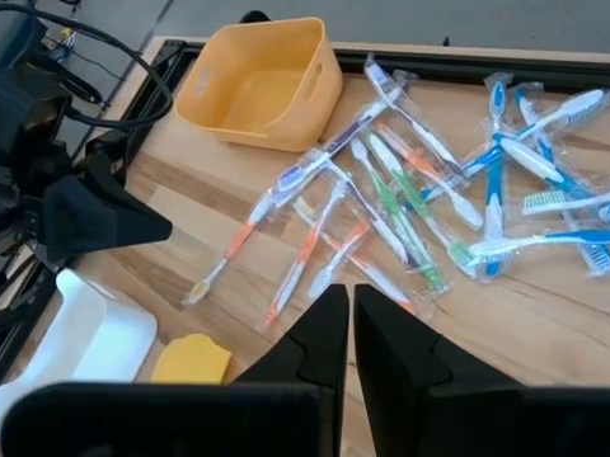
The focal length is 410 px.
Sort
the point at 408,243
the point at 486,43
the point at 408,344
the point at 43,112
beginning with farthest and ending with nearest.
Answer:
1. the point at 486,43
2. the point at 408,243
3. the point at 43,112
4. the point at 408,344

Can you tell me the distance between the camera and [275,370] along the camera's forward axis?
61 millimetres

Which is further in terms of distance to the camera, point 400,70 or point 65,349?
point 65,349

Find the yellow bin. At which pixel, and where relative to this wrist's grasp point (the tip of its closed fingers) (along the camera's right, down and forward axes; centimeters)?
[261, 83], offset (-7.4, -22.6, 47.7)

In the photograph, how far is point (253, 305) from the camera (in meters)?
0.452

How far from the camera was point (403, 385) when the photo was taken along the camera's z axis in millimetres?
66

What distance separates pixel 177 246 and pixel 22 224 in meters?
0.290

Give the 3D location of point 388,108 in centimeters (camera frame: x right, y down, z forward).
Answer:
(9.0, -13.0, 44.4)

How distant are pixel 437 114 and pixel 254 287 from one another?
0.878 feet

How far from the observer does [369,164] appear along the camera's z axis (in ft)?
1.389

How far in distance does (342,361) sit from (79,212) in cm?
27.4

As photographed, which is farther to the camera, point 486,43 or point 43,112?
point 486,43

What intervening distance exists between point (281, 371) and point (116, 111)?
32.61 inches

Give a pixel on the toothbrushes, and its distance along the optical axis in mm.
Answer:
[468,212], 349 mm

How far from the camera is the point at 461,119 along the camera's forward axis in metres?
0.401

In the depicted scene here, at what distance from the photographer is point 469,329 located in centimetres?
32.9

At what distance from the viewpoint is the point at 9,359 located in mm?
646

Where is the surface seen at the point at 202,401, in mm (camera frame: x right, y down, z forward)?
(-9, 15, 35)

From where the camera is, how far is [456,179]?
369mm
